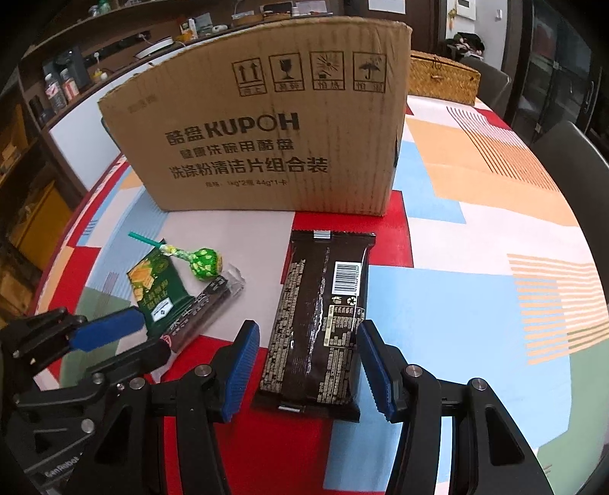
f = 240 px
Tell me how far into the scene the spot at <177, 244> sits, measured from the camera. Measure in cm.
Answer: 20 centimeters
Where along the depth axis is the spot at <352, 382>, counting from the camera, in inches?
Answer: 4 inches
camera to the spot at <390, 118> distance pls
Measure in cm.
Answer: 11 centimeters
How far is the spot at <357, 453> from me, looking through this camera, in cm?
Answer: 9 centimeters
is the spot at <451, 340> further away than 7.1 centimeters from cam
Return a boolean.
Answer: true
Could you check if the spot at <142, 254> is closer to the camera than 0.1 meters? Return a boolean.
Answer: false
